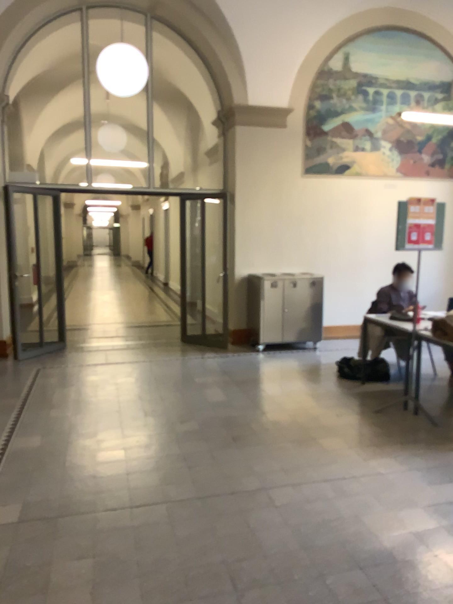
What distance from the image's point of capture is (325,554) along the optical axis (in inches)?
94.8

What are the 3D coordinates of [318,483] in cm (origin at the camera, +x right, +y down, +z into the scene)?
(57, 116, 308)

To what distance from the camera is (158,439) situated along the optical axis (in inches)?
147

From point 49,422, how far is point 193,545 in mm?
2025

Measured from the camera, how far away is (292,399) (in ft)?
15.2

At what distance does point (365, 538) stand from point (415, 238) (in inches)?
95.1

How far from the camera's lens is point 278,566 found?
2326 millimetres

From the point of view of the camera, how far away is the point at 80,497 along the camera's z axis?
2.92 meters

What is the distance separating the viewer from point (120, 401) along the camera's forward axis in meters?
4.52

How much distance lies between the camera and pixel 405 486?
3047mm

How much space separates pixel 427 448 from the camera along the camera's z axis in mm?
3586

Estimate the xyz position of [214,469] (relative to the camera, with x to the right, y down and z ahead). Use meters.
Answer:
(-0.07, 1.14, 3.27)

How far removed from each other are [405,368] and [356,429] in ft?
2.66

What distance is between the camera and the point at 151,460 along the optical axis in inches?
134

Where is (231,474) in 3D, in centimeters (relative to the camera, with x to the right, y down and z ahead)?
(4, 115, 321)

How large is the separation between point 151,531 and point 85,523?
0.37m

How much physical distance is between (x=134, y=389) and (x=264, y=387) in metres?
1.27
